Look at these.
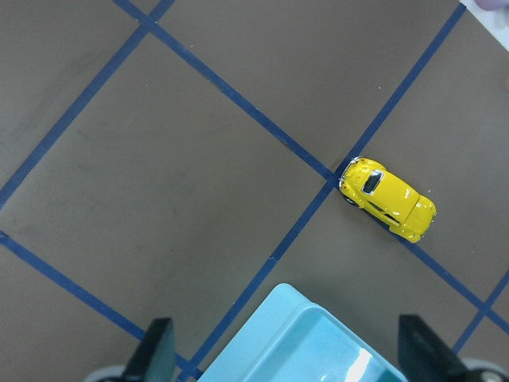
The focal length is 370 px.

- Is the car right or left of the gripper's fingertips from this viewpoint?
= right
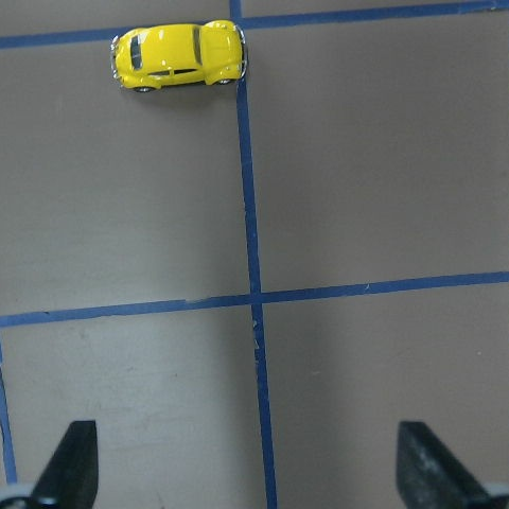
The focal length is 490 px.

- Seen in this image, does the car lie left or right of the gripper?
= left
